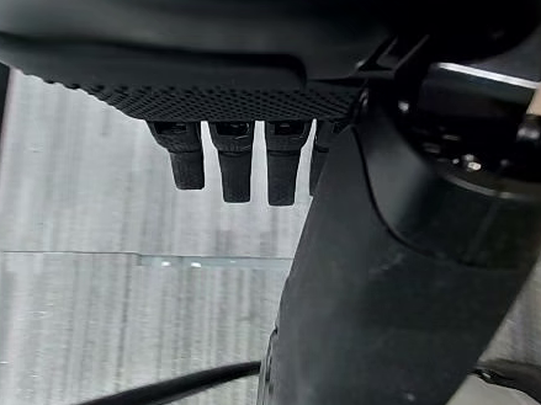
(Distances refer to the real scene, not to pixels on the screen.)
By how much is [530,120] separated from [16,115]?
33.40 inches

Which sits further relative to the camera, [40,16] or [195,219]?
[195,219]

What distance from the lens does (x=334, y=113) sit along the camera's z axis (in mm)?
84

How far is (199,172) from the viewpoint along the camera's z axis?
0.545ft

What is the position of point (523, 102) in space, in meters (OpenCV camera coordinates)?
(0.040, -0.016, 0.058)

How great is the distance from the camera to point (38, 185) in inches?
26.06

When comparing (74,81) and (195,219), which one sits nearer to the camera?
(74,81)

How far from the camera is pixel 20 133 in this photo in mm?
694

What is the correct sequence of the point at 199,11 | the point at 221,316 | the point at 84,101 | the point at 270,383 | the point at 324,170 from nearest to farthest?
the point at 199,11 < the point at 324,170 < the point at 270,383 < the point at 221,316 < the point at 84,101

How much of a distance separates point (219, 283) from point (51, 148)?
40.7 centimetres

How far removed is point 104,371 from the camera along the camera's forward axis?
58.1 cm

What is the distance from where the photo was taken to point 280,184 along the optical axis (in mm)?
171

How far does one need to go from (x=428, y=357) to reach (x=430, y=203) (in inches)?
1.31

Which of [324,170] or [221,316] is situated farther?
[221,316]

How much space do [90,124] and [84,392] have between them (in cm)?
43.9

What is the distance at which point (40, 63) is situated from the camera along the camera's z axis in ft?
0.195

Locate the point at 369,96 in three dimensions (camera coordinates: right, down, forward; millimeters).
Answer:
(17, -18, 62)

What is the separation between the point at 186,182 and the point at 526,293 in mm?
465

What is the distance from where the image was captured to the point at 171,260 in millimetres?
582

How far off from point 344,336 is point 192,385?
95mm

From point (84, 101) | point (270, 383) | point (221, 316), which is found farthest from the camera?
point (84, 101)

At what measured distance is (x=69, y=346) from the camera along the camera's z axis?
596 mm

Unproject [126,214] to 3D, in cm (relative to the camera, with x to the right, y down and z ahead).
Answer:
(-23.8, 2.0, 61.3)
